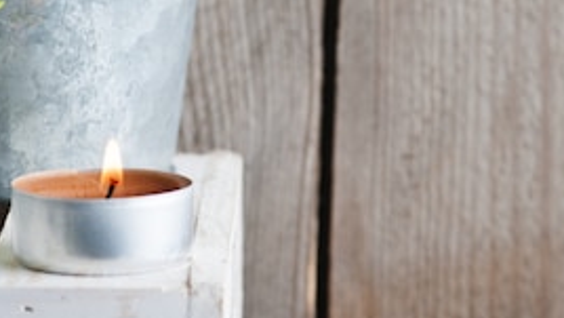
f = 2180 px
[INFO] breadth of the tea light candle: 3.8 centimeters
